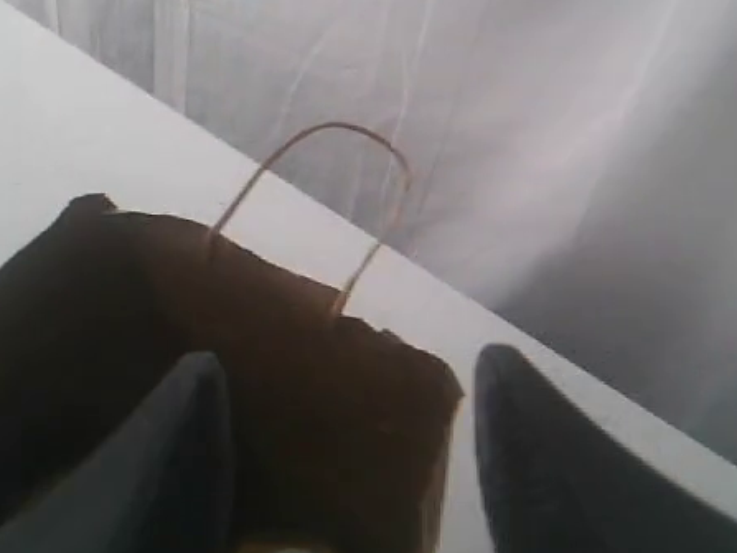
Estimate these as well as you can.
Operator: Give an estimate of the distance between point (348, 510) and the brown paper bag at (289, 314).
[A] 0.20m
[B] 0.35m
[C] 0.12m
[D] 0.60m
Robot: C
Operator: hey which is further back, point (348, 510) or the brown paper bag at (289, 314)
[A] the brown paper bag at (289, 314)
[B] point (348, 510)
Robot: B
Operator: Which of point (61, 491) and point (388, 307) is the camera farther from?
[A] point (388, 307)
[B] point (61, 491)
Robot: A
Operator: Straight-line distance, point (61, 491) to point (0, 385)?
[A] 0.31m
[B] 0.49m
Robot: A
